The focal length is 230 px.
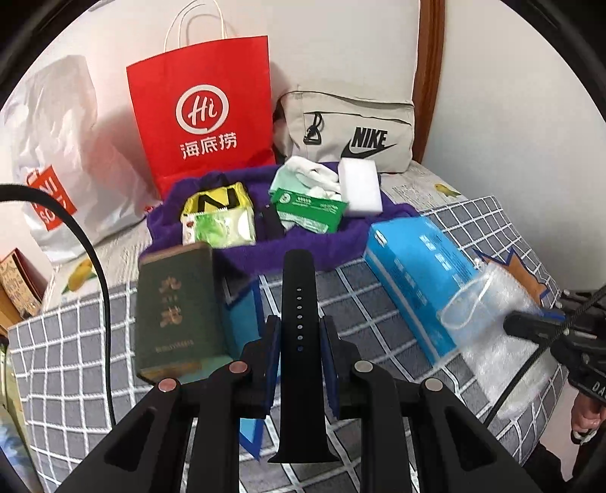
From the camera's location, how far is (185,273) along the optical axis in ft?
0.594

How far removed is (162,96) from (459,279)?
0.453 metres

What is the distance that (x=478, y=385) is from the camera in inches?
6.30

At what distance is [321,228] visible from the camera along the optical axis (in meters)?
0.278

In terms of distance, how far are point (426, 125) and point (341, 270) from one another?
0.631m

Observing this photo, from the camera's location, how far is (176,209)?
11.94 inches

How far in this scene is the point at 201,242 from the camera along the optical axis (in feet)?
0.692

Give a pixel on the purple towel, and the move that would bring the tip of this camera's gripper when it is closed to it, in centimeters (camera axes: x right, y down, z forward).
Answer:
[328,248], offset (3.2, -5.1, 12.3)

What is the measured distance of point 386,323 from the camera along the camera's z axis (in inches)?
8.73

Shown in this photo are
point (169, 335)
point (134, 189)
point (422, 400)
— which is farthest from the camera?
point (134, 189)

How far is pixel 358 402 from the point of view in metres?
0.066

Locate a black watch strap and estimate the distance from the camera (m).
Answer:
[298,288], 0.138 m

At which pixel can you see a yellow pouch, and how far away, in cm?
(216, 200), 32.9 cm

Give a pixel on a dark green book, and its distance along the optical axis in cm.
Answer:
[176,310], 15.7 cm

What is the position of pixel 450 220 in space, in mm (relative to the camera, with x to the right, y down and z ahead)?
(258, -73, 333)

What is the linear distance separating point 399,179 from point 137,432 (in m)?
0.533

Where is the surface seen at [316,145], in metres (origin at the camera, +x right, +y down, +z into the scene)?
(0.032, -0.213, 0.382)

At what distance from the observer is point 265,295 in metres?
0.240

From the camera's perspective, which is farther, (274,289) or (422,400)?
(274,289)

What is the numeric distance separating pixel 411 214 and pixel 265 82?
0.982ft

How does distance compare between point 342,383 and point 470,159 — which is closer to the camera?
point 342,383

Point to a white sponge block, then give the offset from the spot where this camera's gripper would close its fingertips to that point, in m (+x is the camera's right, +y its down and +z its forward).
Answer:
[360, 185], offset (0.081, -0.137, 0.160)

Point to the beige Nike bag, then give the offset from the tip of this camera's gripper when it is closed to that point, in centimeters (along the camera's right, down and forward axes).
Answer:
(352, 128), offset (10.0, -28.8, 24.9)
